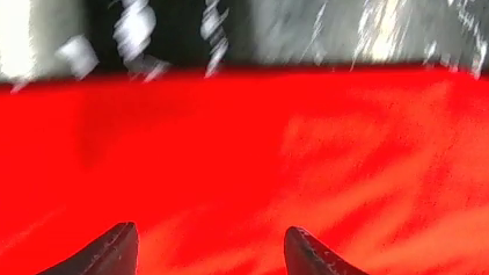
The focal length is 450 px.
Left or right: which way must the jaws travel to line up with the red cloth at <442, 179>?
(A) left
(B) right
B
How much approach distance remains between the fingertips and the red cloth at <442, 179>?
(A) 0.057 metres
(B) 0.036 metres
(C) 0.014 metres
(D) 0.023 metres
B
